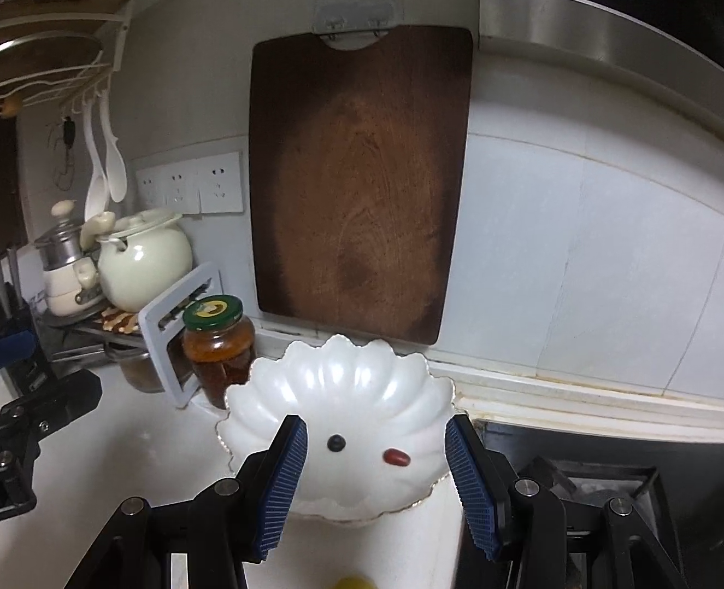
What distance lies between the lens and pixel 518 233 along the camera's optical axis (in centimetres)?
36.6

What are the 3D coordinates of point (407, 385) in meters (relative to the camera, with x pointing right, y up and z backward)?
(0.062, -0.123, -0.443)

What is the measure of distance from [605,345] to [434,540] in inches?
13.56

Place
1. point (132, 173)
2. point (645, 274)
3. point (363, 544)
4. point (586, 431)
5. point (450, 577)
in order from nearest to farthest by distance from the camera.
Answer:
1. point (450, 577)
2. point (363, 544)
3. point (645, 274)
4. point (586, 431)
5. point (132, 173)

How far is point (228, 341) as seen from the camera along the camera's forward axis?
0.394m

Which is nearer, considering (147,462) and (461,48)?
(461,48)

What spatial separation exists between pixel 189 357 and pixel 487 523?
0.411 meters

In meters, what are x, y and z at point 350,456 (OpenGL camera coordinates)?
(-0.015, -0.189, -0.363)

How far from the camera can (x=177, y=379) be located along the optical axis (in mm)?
413

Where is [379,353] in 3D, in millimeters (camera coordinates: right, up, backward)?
(25, -83, -470)

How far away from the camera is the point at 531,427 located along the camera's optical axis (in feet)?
1.307

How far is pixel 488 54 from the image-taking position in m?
0.285

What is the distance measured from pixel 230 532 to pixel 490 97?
40.8 centimetres

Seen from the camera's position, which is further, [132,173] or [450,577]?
[132,173]

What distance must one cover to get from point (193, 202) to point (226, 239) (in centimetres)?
8.7

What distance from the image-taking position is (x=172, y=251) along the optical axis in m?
0.426

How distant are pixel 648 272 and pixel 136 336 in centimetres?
68.2

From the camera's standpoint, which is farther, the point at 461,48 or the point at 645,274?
the point at 645,274

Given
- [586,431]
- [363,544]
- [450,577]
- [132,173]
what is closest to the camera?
[450,577]

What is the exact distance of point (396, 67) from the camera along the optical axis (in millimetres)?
302

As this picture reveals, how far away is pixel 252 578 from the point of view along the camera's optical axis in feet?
0.733

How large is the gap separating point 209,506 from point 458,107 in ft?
1.206

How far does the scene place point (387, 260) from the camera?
0.399 meters
